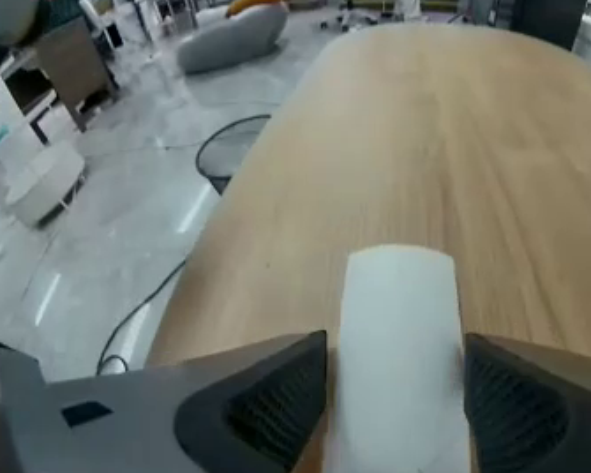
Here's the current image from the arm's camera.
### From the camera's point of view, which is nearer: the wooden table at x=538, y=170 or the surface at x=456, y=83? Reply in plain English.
For the wooden table at x=538, y=170 versus the surface at x=456, y=83, closer to the camera is the wooden table at x=538, y=170.

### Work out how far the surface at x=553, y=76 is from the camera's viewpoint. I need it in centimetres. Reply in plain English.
In camera coordinates, the surface at x=553, y=76 has a depth of 20.7 cm.

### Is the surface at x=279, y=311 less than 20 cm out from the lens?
yep

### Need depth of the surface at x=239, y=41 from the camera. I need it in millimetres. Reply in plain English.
Along the camera's viewing axis, the surface at x=239, y=41 is 1624 mm out.

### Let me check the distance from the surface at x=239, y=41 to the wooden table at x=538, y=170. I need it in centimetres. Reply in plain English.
The estimated distance from the wooden table at x=538, y=170 to the surface at x=239, y=41 is 203.9 cm.

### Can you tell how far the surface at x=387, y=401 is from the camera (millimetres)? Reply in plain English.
The distance between the lens and the surface at x=387, y=401 is 82 mm.

